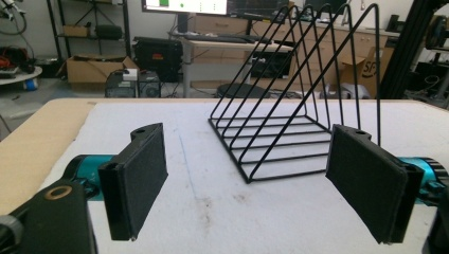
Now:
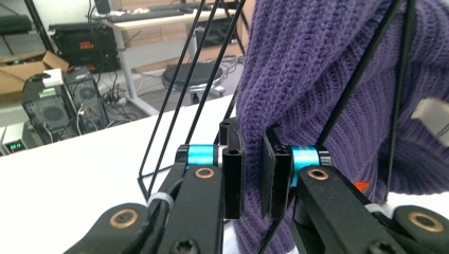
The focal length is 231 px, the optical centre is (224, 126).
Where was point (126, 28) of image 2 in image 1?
[198, 44]
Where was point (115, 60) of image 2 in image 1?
[177, 74]
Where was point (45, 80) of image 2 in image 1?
[124, 75]
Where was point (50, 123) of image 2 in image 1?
hidden
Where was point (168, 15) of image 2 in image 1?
[234, 41]
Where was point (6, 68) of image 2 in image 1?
[95, 63]
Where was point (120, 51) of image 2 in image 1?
[185, 64]
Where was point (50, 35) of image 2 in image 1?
[132, 44]
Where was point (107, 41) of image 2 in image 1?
[175, 57]
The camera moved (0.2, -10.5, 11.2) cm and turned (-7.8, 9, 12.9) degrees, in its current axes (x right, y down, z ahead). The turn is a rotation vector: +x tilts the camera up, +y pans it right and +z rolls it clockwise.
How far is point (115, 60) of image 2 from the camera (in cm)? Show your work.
Match in image 1: (177, 74)
Lens distortion: small
Corrected for the turn = (177, 74) rotated by (7.8, -9, -12.9) degrees = (120, 54)
Shift in y = 54 - 60 = -6 px, too small to triangulate
Depth ≈ 246.2 cm
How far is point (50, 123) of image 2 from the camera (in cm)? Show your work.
Match in image 1: hidden, so can't triangulate
Depth ≈ 120.4 cm
